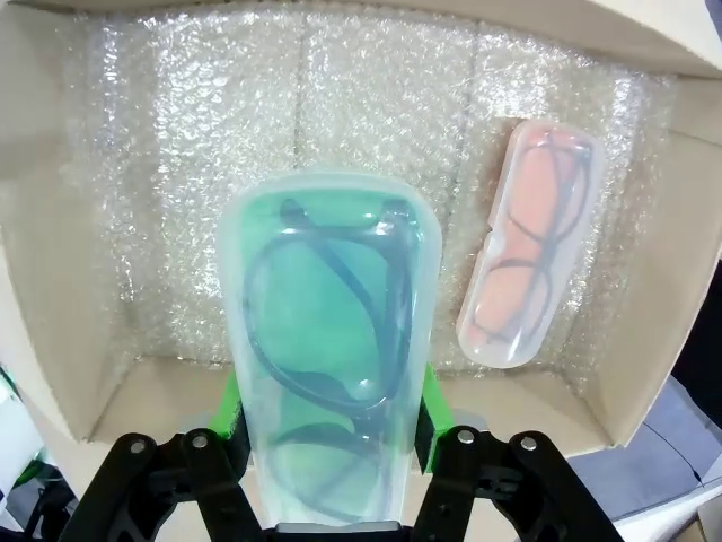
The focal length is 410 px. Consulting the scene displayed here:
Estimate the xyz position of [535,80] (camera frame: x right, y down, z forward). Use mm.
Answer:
(103, -118, 207)

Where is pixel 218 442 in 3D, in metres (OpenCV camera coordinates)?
(-0.038, 0.043, 0.097)

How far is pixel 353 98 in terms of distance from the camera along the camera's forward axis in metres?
0.21

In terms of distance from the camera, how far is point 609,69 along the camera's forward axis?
19.4 centimetres

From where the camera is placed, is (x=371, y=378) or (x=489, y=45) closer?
(x=371, y=378)

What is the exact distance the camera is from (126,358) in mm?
265

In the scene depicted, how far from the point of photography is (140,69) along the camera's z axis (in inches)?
7.53

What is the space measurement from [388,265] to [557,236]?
0.17 m

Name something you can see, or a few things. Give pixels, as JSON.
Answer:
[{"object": "pale pink glasses case", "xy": [529, 277]}, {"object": "mint green glasses case", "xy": [325, 328]}]

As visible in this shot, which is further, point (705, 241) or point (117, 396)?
point (117, 396)

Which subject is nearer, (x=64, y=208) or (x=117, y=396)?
(x=64, y=208)

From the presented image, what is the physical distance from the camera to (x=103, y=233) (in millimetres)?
223

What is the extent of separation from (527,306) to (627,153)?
12.2 centimetres

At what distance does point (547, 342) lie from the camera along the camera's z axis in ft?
0.94

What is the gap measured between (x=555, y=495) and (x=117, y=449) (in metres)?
0.11

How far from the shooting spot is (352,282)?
0.11m

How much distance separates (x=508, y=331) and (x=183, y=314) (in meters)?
0.22

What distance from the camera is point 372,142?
223mm
